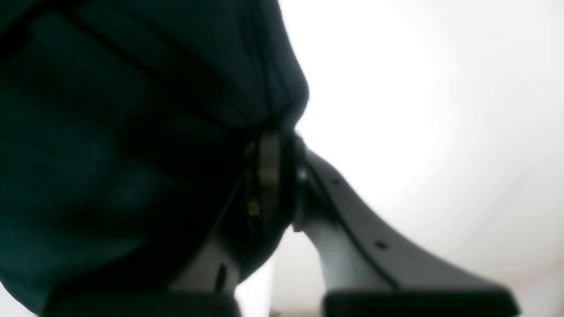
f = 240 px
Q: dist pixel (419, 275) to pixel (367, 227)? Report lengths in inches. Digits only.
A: 0.7
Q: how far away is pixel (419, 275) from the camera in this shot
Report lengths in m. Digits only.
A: 0.049
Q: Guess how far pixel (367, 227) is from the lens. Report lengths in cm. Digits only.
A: 6.3
